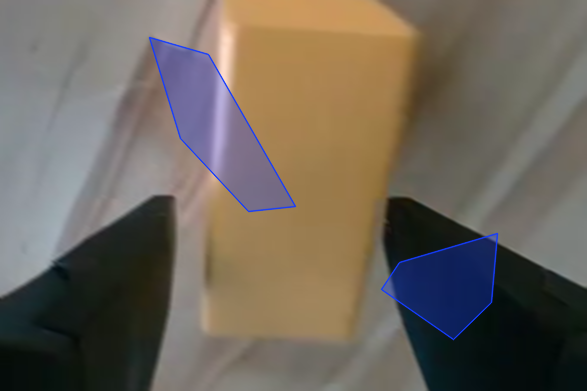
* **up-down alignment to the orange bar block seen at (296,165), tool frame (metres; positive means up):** 0.019
